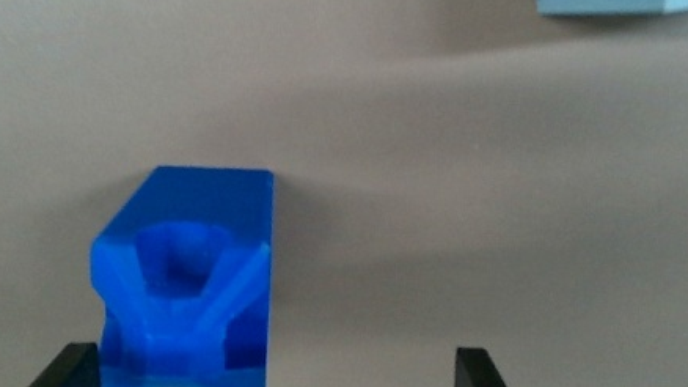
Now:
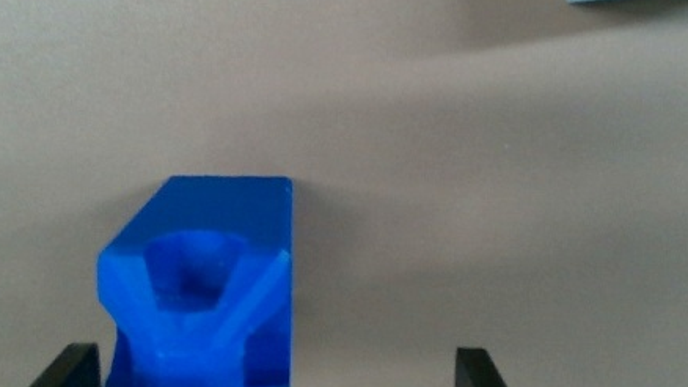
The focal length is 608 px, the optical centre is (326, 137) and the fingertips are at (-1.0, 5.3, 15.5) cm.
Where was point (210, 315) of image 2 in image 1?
[195, 301]
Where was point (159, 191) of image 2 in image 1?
[146, 181]
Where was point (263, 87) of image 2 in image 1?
[248, 83]
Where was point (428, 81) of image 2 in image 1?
[405, 82]
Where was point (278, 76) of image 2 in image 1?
[263, 73]
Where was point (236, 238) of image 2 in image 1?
[220, 230]
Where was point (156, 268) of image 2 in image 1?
[146, 257]
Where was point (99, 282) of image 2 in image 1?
[92, 269]
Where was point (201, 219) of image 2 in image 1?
[187, 210]
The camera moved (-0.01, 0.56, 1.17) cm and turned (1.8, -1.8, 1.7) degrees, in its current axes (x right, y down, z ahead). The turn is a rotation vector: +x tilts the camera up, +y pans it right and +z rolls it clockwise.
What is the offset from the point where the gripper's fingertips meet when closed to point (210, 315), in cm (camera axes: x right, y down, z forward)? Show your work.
Match in image 1: (195, 301)
Lens distortion: small, but there's too little parallax to triangulate reliably
Estimated depth: about 13.3 cm
Right of the camera = (x - centre x) * depth / focal length = (210 - 326) * 13.3 / 608 = -2.5 cm
Down from the camera = (y - centre y) * depth / focal length = (315 - 137) * 13.3 / 608 = 3.9 cm
From the fingertips = (right, down, depth) - fingertips = (-2.5, 3.9, 13.3) - (-1.0, 5.3, 15.5) = (-1.5, -1.4, -2.2) cm
Would closing now pinch that exact spot? maybe
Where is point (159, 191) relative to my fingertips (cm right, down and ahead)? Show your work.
Match in image 1: (146, 181)
Lens distortion: small
Without the rotation = (146, 181) rotated by (-1.8, 1.8, -1.7) degrees = (168, 205)
Disparity in y = 205 - 191 = 14 px
Pixels from centre = 205 - 137 = 68 px
Depth = (focal length * move down - pixels from centre * move ahead) / disparity = (608 * 0.56 - 68 * 1.17) / 14 = (340.48 - 79.56) / 14 = 260.92 / 14 = 18.6 cm
Right of the camera = (x - centre x) * depth / focal length = (159 - 326) * 18.6 / 608 = -5.1 cm
Down from the camera = (y - centre y) * depth / focal length = (191 - 137) * 18.6 / 608 = 1.7 cm
From the fingertips = (right, down, depth) - fingertips = (-5.1, 1.7, 18.6) - (-1.0, 5.3, 15.5) = (-4.1, -3.6, 3.1) cm
Would closing now pinch that exact spot? no
